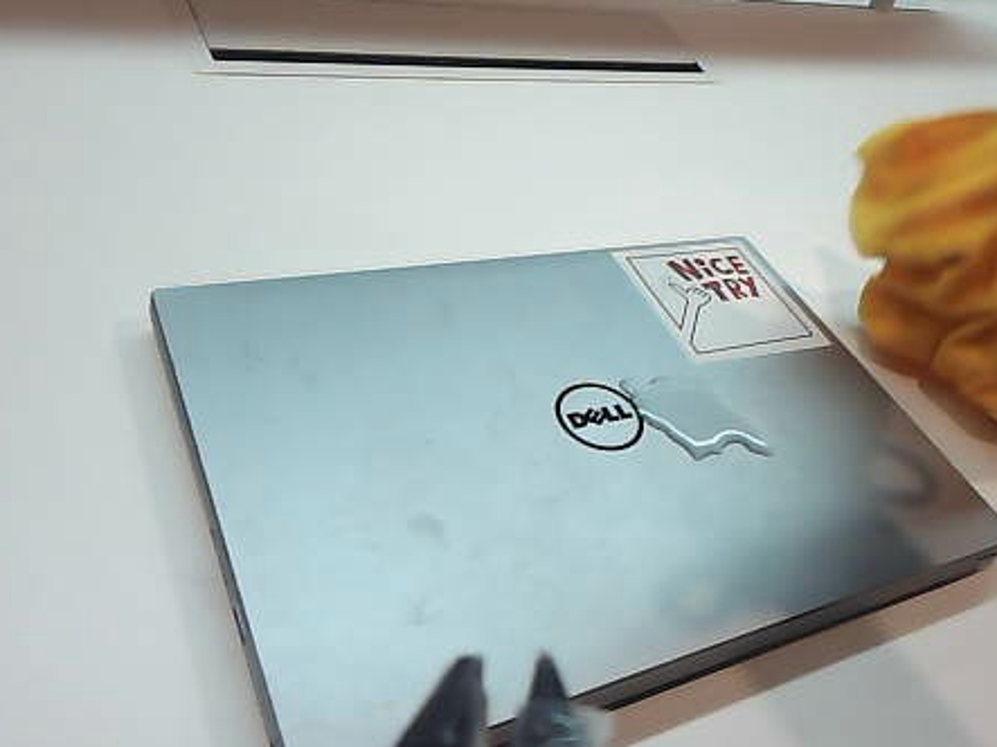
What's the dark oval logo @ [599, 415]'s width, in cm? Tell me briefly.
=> The dark oval logo @ [599, 415] is approximately 3.8cm in width.
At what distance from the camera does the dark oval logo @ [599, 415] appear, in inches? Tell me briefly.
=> Measured from the camera, the dark oval logo @ [599, 415] is 17.6in away.
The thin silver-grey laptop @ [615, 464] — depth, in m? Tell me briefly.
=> Measured from the camera, the thin silver-grey laptop @ [615, 464] is 0.427m away.
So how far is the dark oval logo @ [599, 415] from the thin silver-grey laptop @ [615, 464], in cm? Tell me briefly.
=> The distance separating the dark oval logo @ [599, 415] and the thin silver-grey laptop @ [615, 464] is roughly 2.8cm.
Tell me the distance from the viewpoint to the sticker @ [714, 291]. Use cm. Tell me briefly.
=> The distance between the lens and the sticker @ [714, 291] is 54.6cm.
